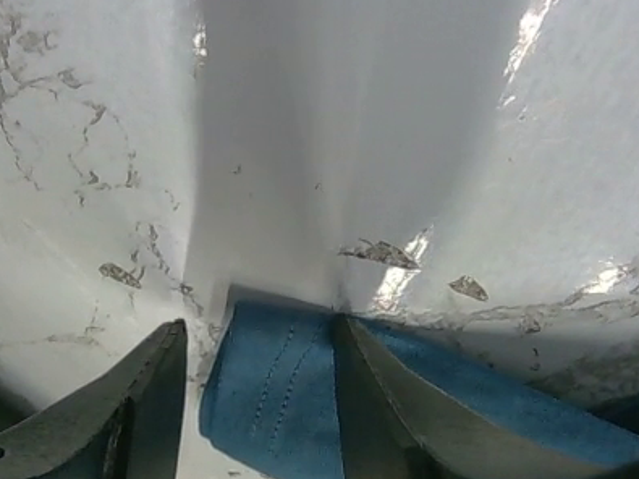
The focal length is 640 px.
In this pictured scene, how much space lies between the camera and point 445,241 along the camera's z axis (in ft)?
0.417

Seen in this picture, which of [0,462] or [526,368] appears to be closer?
[0,462]

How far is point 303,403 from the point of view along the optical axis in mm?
156

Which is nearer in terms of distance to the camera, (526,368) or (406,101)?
(406,101)

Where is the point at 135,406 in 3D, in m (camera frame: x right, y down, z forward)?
(-0.027, 0.025, 0.090)

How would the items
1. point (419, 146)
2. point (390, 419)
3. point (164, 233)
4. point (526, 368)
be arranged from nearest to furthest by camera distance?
point (390, 419), point (419, 146), point (164, 233), point (526, 368)

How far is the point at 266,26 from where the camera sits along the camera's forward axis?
9.8 centimetres

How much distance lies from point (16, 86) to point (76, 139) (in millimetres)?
14

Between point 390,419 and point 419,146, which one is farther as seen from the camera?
point 419,146

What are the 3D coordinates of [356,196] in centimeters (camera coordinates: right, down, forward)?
(0.7, -0.8, 12.1)

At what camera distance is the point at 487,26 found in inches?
3.73

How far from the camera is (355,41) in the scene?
0.322 feet

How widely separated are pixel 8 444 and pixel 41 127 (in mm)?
65

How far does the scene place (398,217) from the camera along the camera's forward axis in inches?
4.88

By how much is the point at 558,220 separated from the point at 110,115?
84mm

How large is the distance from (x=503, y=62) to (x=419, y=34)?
0.044 feet

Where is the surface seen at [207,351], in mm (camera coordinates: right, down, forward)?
(-30, 30, 167)

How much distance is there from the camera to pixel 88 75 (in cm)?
10.8

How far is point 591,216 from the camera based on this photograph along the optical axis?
0.118 meters

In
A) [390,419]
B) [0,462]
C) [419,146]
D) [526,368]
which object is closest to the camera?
[0,462]

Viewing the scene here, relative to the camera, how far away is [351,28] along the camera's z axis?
0.097 m

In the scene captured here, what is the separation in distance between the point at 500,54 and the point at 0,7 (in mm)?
79

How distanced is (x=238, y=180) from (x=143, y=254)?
0.113 ft
